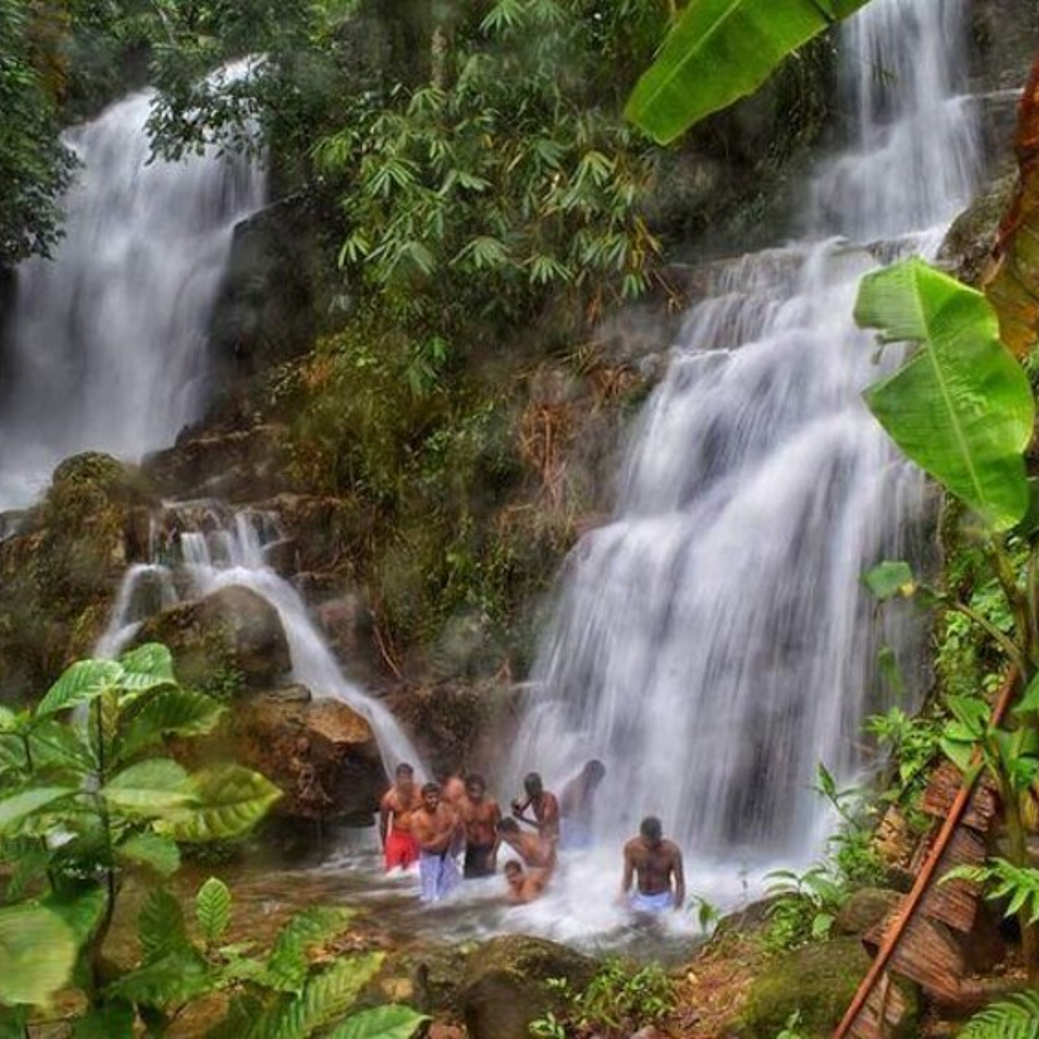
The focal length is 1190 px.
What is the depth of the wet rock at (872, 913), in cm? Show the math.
Opposite edges: (884, 889), (840, 935)
Physical size ≈ 20.9 cm
Size in pixels = sqrt((884 - 840)^2 + (935 - 889)^2) = 64 px
Distance from the camera = focal length * physical size / size in pixels = 1190 * 20.9 / 64 = 388.6 cm
